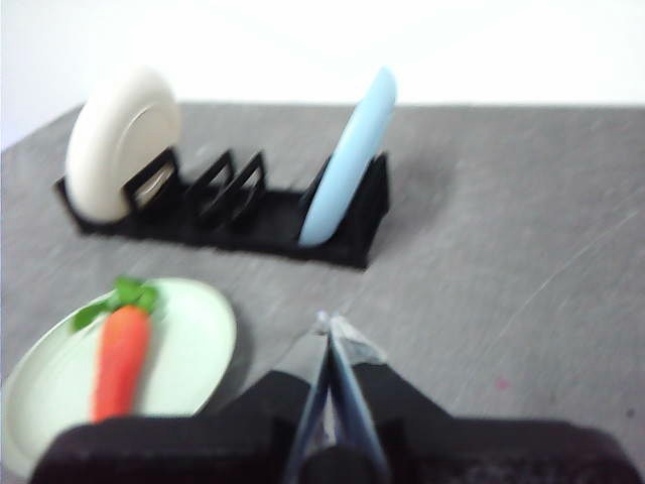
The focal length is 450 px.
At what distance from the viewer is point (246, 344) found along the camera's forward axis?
431 mm

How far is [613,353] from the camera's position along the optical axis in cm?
37.1

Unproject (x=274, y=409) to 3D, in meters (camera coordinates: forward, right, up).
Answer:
(0.081, -0.010, -0.030)

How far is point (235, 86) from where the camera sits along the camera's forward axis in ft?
2.912

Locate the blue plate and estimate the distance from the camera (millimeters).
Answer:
(348, 155), 384 millimeters

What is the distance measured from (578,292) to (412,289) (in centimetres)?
15.1

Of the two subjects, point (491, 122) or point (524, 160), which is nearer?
point (524, 160)

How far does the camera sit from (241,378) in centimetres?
40.2

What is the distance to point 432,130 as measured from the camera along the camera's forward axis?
2.325 feet

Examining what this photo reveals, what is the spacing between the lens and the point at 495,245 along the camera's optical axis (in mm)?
489

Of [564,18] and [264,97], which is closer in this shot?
[564,18]

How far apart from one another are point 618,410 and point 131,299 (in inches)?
17.11

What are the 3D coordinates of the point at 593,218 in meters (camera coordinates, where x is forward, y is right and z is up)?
(0.502, 0.288, 0.024)

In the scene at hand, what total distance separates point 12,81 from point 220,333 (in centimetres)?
97.0

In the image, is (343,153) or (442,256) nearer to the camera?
(343,153)

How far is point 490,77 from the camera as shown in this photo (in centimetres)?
72.6

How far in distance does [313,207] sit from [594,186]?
1.181ft

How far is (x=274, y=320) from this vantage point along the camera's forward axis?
45.0cm
